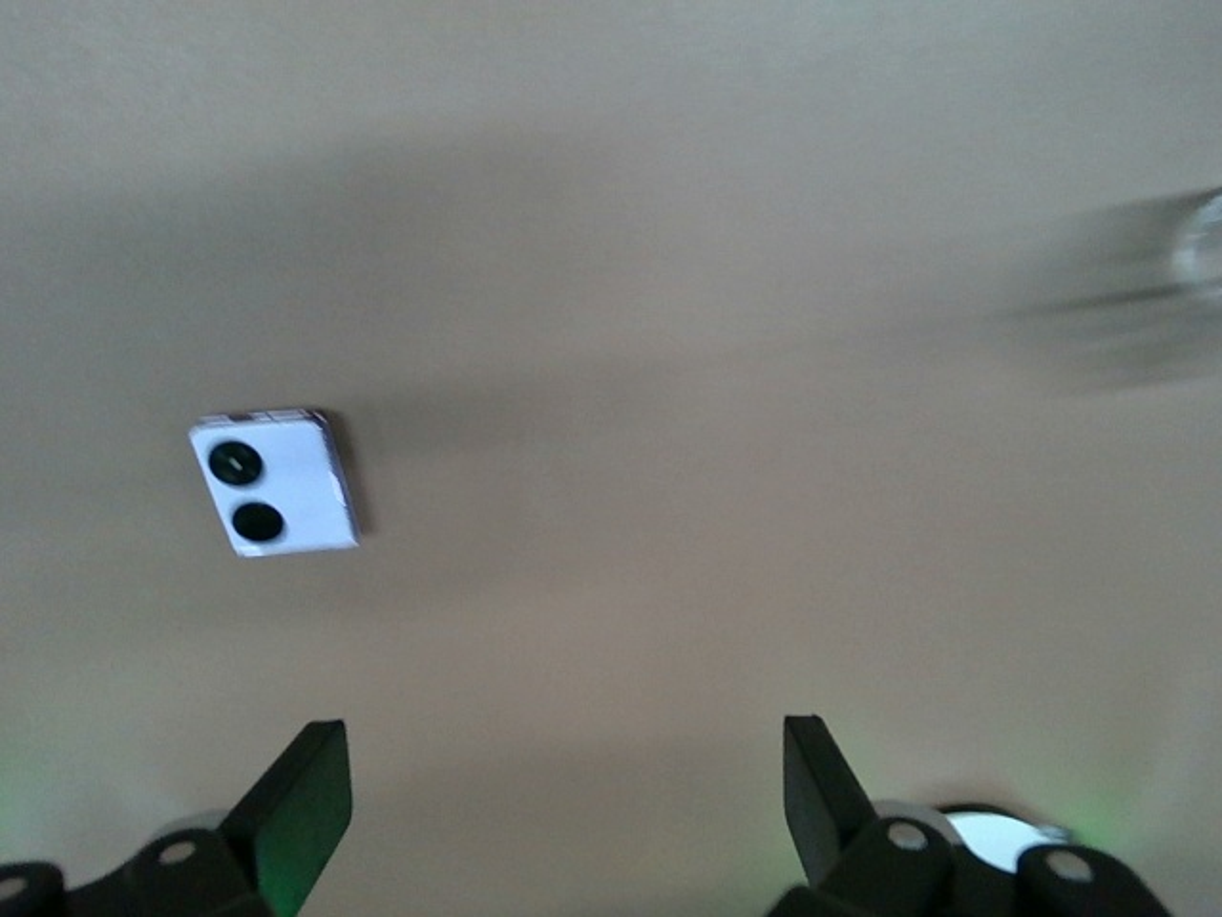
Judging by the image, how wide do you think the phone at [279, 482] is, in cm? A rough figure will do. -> Around 8 cm
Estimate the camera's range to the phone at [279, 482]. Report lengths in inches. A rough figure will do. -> Around 16 in
